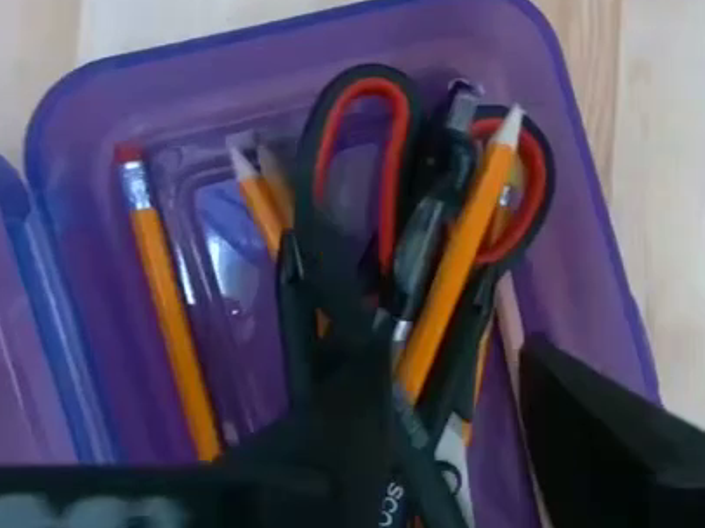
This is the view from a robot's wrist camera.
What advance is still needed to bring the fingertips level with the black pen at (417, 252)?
around 0.039 m

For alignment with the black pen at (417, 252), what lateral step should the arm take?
left 0.008 m

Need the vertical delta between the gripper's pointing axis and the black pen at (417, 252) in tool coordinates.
up 0.009 m

